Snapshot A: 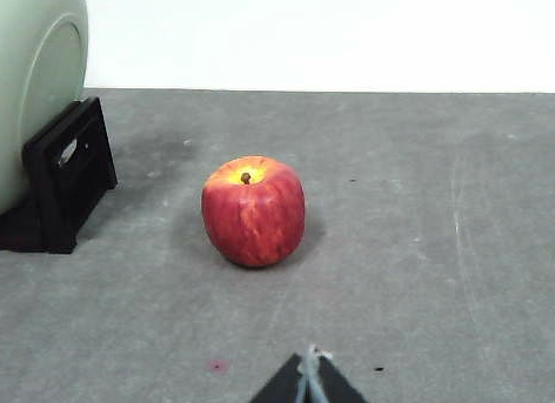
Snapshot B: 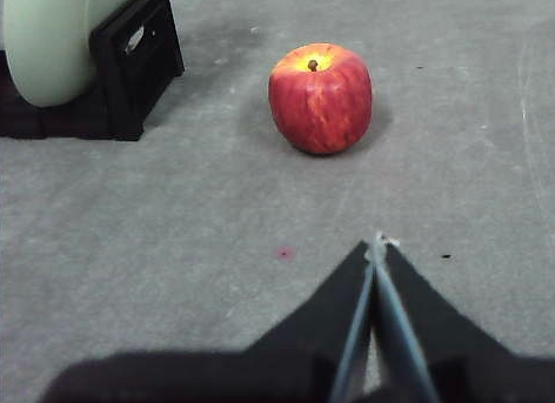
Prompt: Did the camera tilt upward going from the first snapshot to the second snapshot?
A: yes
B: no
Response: B

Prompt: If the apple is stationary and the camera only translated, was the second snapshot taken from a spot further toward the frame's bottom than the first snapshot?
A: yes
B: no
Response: A

